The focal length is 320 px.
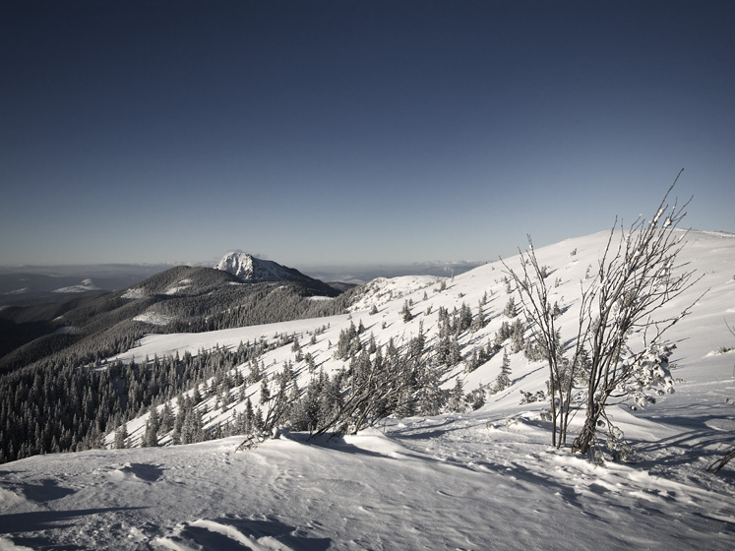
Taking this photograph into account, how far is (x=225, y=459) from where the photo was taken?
4341mm

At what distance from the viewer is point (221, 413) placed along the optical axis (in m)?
54.4

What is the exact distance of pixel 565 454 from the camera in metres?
4.14

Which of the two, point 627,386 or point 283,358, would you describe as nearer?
point 627,386

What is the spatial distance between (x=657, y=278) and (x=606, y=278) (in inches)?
22.4

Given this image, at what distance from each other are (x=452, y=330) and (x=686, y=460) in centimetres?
3947

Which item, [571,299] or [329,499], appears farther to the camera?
[571,299]

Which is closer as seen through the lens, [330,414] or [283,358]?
[330,414]

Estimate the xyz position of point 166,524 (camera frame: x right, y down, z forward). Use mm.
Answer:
(-1538, 1930, 2455)

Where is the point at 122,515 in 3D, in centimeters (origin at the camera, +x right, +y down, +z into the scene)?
(-200, 197, 262)

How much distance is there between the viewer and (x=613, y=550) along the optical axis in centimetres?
222

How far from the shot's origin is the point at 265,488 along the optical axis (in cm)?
328

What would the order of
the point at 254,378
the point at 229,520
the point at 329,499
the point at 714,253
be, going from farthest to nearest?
the point at 254,378 → the point at 714,253 → the point at 329,499 → the point at 229,520

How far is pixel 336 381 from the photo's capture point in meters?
32.8

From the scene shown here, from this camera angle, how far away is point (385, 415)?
6463mm

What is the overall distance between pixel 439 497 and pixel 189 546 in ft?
7.06

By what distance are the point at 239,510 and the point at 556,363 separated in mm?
4337

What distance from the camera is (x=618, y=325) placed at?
13.6ft

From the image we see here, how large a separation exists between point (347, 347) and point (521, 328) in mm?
32795

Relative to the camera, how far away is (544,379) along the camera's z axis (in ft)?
50.1

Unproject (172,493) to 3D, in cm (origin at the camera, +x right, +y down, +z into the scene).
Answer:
(-193, 218, 317)

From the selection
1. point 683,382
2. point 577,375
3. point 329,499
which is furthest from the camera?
point 683,382

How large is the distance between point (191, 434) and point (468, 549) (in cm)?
5095
